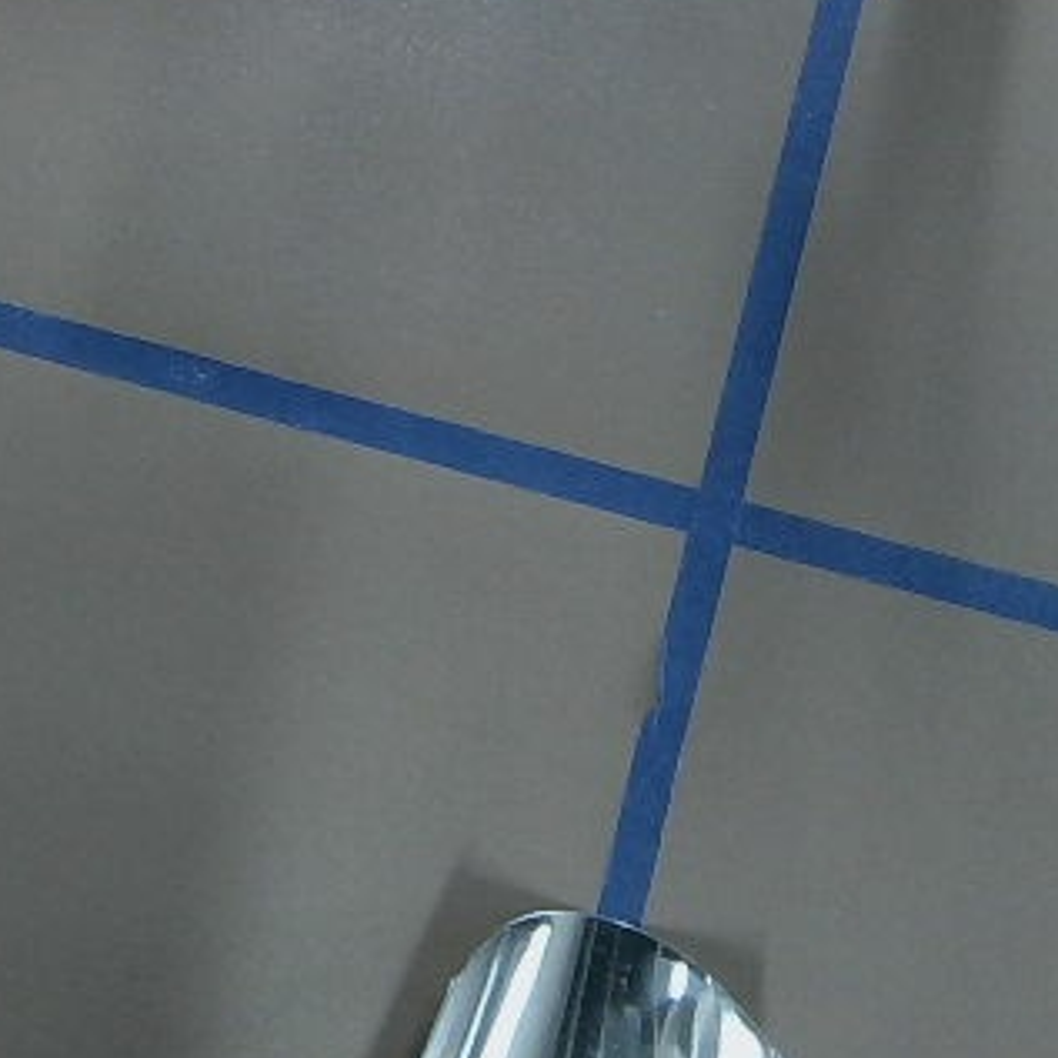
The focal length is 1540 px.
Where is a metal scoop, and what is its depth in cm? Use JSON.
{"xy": [575, 1022], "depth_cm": 31.5}
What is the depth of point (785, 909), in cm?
33.4
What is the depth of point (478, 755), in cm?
33.6
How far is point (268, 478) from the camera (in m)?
0.342
